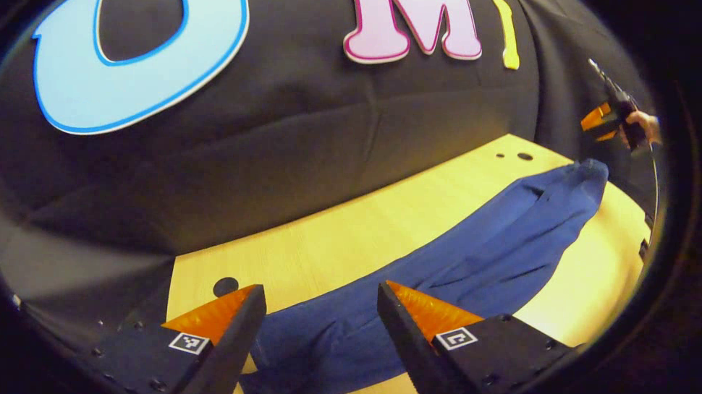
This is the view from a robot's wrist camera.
**Question:** Distance from camera: which is greater, the point at (168,174) or the point at (493,140)?
**Answer:** The point at (493,140)

**Question:** the depth at the point at (315,59)?
**Answer:** Around 9.2 in

**Question:** Assess if the point at (449,321) is at a larger distance from the camera than the point at (286,128). Yes or no?
**Answer:** No

**Question:** Does the point at (368,244) lie farther from the camera than the point at (346,54)? Yes or no?
**Answer:** Yes

**Question:** Judging from the image, how far is the point at (168,174) from the point at (286,128)?
**Answer:** Around 7.1 in

